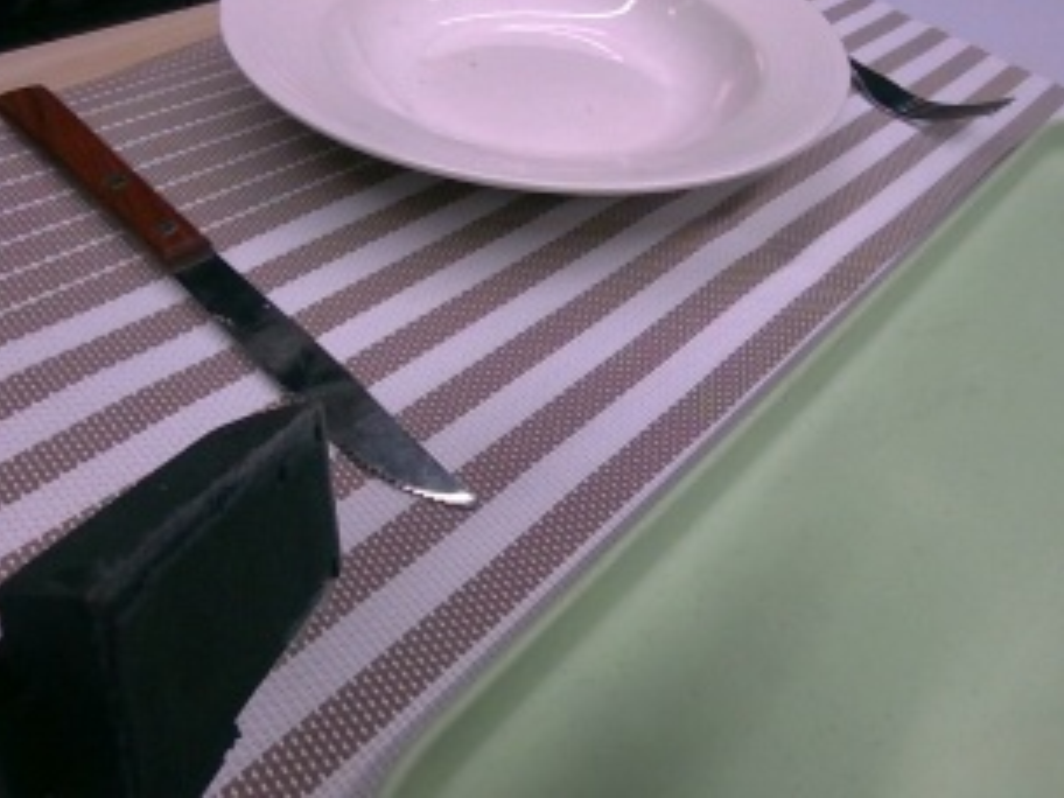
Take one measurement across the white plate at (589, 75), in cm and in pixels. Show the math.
Actual size ≈ 18.9 cm
Edges: (250, 75), (845, 75)
Size in the image = 845 - 250 = 595 px
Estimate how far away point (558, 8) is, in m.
0.313
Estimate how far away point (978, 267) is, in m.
0.254
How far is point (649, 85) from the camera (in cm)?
29.7
